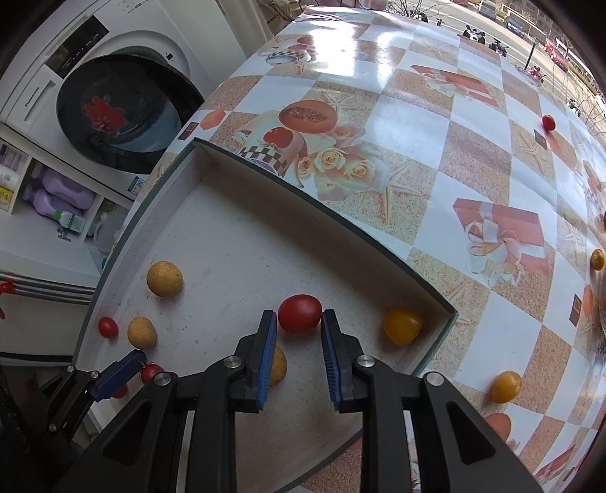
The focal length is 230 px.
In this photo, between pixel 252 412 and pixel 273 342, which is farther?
pixel 273 342

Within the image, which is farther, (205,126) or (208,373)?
(205,126)

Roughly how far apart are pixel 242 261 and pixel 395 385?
12.0cm

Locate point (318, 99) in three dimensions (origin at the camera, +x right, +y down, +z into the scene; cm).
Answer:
(2.0, -14.5, 17.5)

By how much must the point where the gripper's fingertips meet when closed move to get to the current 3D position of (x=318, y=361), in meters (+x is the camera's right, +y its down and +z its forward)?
(0.012, 0.024, -0.001)

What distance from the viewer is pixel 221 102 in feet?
0.675

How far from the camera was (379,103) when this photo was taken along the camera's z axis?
160 millimetres

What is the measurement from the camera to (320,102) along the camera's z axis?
173 millimetres

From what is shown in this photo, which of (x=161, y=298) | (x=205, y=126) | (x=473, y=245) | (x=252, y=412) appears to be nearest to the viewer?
(x=252, y=412)

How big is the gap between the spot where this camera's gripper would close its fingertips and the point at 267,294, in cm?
2.8

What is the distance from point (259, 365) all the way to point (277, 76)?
0.266 meters

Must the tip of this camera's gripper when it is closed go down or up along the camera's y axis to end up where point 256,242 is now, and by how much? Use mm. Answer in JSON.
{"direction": "up", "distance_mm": 47}

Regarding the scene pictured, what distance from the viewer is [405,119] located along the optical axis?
0.152 meters

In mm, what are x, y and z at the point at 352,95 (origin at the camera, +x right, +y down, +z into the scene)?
(50, -148, 168)

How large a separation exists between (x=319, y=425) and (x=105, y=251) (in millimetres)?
959

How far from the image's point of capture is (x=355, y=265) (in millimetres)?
134

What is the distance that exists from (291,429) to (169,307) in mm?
126

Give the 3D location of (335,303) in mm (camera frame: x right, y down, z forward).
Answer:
(23, 26, 134)

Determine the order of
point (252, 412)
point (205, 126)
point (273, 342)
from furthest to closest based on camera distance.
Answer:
point (205, 126)
point (273, 342)
point (252, 412)

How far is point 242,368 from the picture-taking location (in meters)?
0.074

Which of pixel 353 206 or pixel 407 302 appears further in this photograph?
pixel 353 206

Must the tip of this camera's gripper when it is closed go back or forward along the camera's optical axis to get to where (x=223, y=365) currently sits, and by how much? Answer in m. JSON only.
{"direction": "back", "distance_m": 0.055}

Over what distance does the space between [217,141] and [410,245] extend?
186 millimetres

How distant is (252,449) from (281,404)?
0.048 meters

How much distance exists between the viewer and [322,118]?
0.169m

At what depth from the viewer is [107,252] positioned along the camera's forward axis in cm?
68.6

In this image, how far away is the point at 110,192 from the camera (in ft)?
2.077
